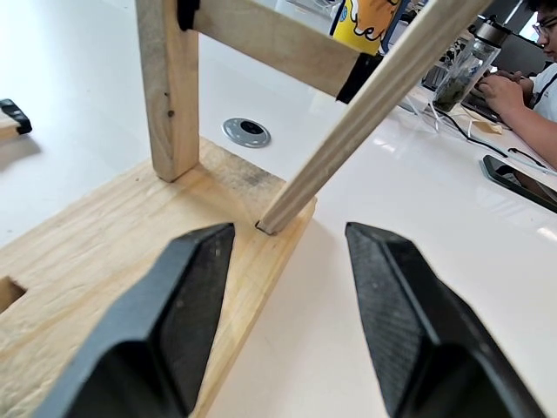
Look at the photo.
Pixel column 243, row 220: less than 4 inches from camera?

No.

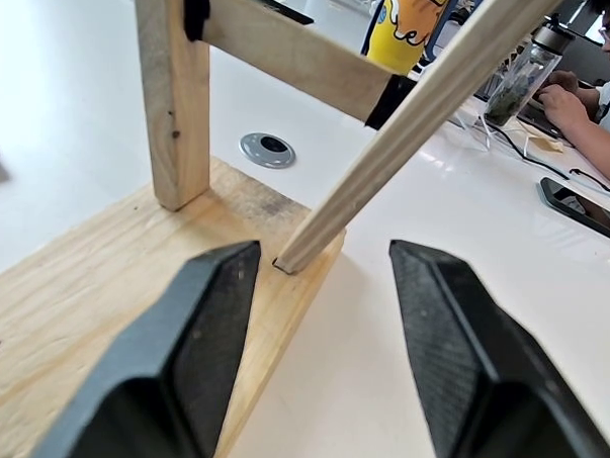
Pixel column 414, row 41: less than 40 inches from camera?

Yes.

